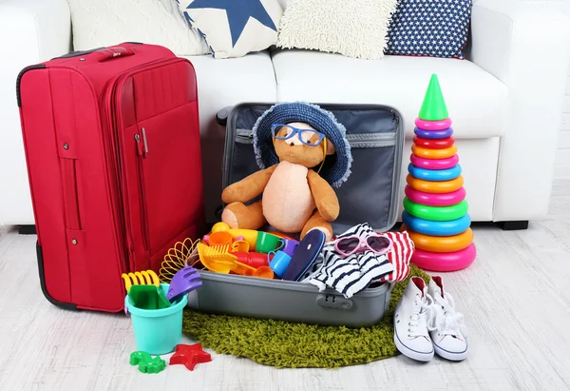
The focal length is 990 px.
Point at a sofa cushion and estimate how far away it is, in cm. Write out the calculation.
Position in the image: (395, 86)
Opposite edges: (274, 67), (505, 103)
Size in the image = √((505 − 274)² + (103 − 67)²) = 234 px
Real size ≈ 67.6 cm
Distance from the camera = focal length × real size / size in the image = 990 × 67.6 / 234 = 286.0 cm
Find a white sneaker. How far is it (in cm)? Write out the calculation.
Position in the image: (446, 323)
Opposite edges: (434, 276), (455, 360)
Size in the image = √((455 − 434)² + (360 − 276)²) = 87 px
Real size ≈ 20.8 cm
Distance from the camera = focal length × real size / size in the image = 990 × 20.8 / 87 = 236.7 cm
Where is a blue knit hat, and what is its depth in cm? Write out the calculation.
Position in the image: (313, 121)
Opposite edges: (257, 120), (351, 155)
Size in the image = √((351 − 257)² + (155 − 120)²) = 100 px
Real size ≈ 27.0 cm
Distance from the camera = focal length × real size / size in the image = 990 × 27.0 / 100 = 267.3 cm
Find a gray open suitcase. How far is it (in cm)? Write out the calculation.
Position in the image: (353, 210)
Opposite edges: (266, 317), (374, 106)
Size in the image = √((374 − 266)² + (317 − 106)²) = 237 px
Real size ≈ 66.7 cm
Distance from the camera = focal length × real size / size in the image = 990 × 66.7 / 237 = 278.6 cm
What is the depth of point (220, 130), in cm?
288.6
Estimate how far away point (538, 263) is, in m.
2.834
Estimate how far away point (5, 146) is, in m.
2.854
